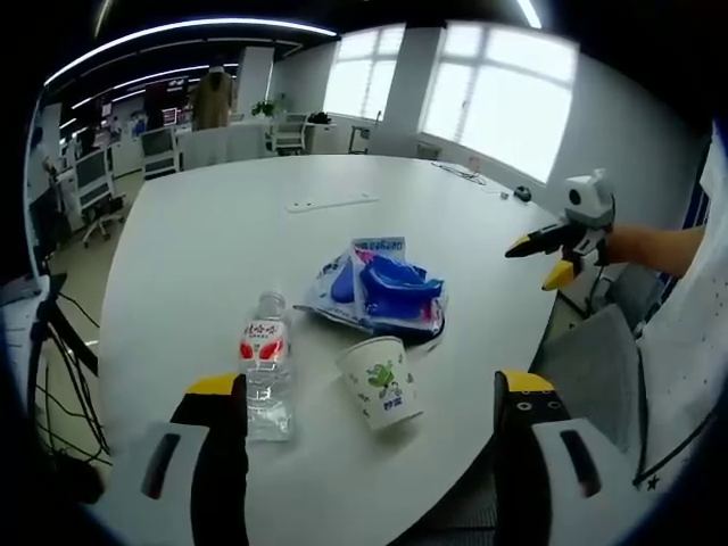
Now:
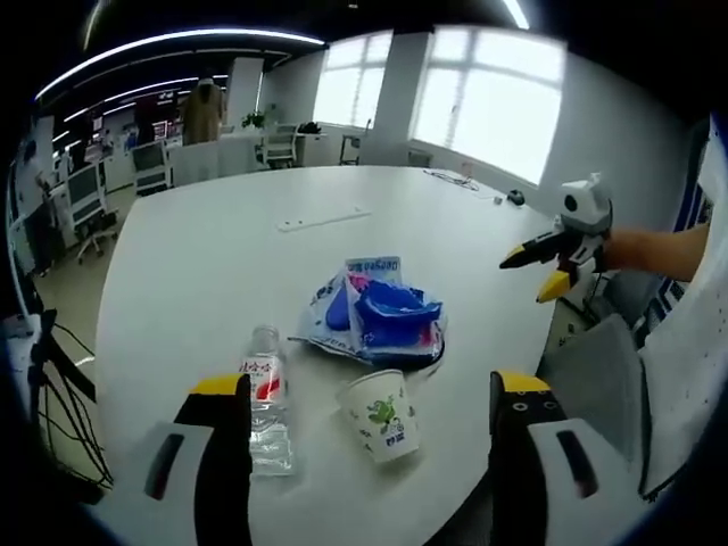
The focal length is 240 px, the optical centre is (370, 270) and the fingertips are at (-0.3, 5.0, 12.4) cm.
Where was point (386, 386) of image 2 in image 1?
[385, 351]
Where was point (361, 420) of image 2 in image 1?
[360, 383]
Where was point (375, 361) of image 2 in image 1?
[377, 330]
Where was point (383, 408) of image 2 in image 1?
[383, 373]
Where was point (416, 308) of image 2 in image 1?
[419, 284]
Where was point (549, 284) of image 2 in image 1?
[554, 274]
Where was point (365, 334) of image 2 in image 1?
[369, 304]
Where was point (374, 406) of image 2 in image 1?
[374, 370]
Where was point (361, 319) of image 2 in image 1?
[365, 289]
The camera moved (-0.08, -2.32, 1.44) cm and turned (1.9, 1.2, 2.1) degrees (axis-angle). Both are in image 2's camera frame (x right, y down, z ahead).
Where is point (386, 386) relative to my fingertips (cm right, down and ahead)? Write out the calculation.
Match in image 1: (385, 351)
Lens distortion: too large to triangulate
Estimated depth: about 20.1 cm
Right of the camera: about 1.4 cm
Down from the camera: about 10.5 cm
From the fingertips = (right, down, depth) - fingertips = (1.4, 10.5, 20.1) - (-0.3, 5.0, 12.4) = (1.7, 5.5, 7.7) cm
Is that point where the fingertips would close? no
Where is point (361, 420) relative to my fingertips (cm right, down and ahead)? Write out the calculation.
Match in image 1: (360, 383)
Lens distortion: too large to triangulate
Estimated depth: about 18.3 cm
Right of the camera: about -0.8 cm
Down from the camera: about 13.2 cm
From the fingertips = (right, down, depth) - fingertips = (-0.8, 13.2, 18.3) - (-0.3, 5.0, 12.4) = (-0.5, 8.2, 5.9) cm
Is that point where the fingertips would close? no
